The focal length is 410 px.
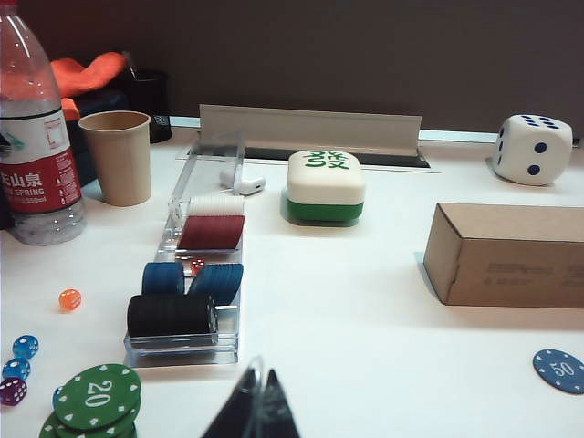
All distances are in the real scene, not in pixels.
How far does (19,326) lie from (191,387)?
14.8cm

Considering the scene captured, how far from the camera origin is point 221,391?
272 millimetres

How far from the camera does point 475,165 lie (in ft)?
2.125

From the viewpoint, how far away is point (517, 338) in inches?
12.79

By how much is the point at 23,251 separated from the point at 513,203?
1.825 feet

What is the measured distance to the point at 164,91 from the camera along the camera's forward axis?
0.651m

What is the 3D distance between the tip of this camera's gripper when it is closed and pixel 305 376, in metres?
0.202

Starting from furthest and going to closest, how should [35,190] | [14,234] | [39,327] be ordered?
[14,234] > [35,190] > [39,327]

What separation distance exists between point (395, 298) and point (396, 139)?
0.400 meters

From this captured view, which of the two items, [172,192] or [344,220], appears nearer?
[344,220]

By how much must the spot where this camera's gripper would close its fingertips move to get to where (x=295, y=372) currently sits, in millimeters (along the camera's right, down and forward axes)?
(6, 68, 192)

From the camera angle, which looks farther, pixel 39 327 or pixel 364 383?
pixel 39 327

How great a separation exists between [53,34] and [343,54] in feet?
1.505

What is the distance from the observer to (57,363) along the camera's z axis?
285 millimetres

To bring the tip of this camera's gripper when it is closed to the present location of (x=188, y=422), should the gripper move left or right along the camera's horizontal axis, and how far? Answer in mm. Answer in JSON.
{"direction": "left", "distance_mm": 58}

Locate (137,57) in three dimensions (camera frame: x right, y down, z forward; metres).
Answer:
(-0.262, -0.262, 0.671)

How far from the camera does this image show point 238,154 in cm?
61.3

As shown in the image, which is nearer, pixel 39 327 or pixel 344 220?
pixel 39 327

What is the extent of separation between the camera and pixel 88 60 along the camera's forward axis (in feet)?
2.211

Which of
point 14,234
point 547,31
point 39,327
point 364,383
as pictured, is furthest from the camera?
point 547,31

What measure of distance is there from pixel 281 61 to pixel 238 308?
0.475 m

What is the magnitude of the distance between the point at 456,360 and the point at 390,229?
18.6cm

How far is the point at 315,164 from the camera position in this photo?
45.8 cm

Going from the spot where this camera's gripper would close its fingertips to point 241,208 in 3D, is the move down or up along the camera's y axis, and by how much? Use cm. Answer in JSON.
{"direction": "up", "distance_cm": 5.0}

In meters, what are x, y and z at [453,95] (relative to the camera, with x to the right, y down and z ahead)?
(0.257, -0.208, 0.693)

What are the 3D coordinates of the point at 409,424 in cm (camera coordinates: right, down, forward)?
(6.7, 12.6, 25.7)

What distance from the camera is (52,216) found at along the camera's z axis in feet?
1.282
